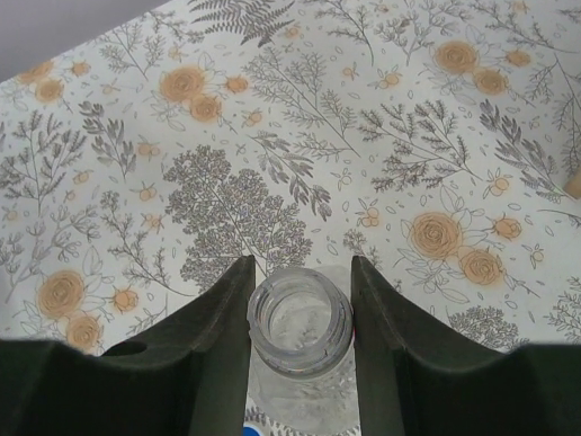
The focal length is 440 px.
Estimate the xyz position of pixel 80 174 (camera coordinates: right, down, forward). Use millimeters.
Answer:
(-192, -40, 410)

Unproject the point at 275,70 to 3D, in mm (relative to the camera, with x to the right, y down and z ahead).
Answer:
(-14, -143, 429)

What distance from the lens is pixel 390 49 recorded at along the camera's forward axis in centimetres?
42.0

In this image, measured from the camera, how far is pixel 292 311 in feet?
0.446

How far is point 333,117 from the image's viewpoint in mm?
397

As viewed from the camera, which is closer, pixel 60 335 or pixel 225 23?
pixel 60 335

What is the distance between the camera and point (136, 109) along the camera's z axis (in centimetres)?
43.2

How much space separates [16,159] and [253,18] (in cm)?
27.2

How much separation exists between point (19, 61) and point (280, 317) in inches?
19.95

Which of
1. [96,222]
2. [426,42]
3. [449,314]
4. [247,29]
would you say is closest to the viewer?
[449,314]

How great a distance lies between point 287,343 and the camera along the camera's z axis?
0.132 meters

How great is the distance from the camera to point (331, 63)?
1.387 feet

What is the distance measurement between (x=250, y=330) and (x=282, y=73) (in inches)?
13.65

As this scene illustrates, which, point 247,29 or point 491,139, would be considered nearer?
point 491,139

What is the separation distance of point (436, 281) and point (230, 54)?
29.5cm

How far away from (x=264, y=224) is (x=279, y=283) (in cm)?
22.9

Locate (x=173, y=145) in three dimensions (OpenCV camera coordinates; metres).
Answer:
(-0.106, -0.066, 0.409)

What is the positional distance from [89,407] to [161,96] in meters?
0.428

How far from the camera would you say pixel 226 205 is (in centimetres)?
37.6

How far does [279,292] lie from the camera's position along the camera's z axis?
0.136m

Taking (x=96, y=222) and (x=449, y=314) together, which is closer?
(x=449, y=314)

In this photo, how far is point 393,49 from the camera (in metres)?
0.420

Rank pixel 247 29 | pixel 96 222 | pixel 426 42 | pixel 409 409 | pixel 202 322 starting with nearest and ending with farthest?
1. pixel 409 409
2. pixel 202 322
3. pixel 96 222
4. pixel 426 42
5. pixel 247 29
